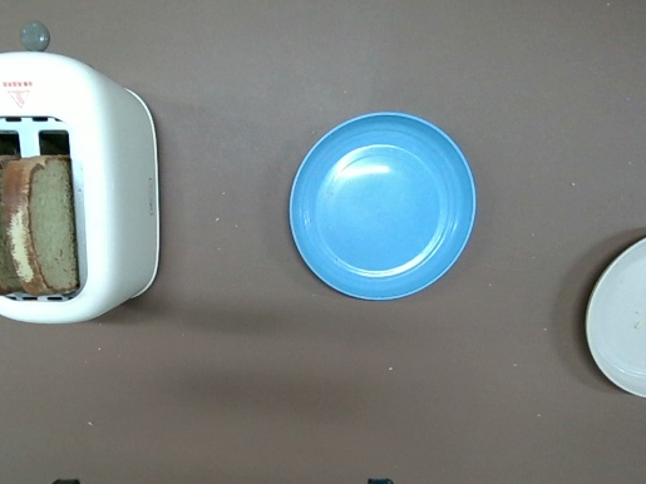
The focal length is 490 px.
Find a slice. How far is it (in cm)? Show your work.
Position in the image: (39, 193)
Opposite edges: (35, 157), (45, 294)
Apparent size = √((45 - 35)² + (294 - 157)²) = 137 px
True size ≈ 9.9 cm
Depth = focal length × true size / apparent size = 490 × 9.9 / 137 = 35.4 cm
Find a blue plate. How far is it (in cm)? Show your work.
Position in the image: (384, 188)
Opposite edges: (382, 113), (382, 299)
Apparent size = 299 - 113 = 186 px
True size ≈ 19.8 cm
Depth = focal length × true size / apparent size = 490 × 19.8 / 186 = 52.2 cm
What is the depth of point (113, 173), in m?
0.404
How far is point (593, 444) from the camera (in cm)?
59.3
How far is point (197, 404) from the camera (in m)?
0.604
